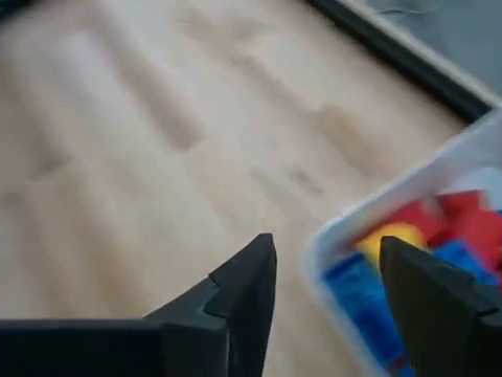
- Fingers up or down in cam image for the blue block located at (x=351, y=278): down
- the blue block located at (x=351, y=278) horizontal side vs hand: right
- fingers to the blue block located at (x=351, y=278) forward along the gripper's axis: 0.083 m
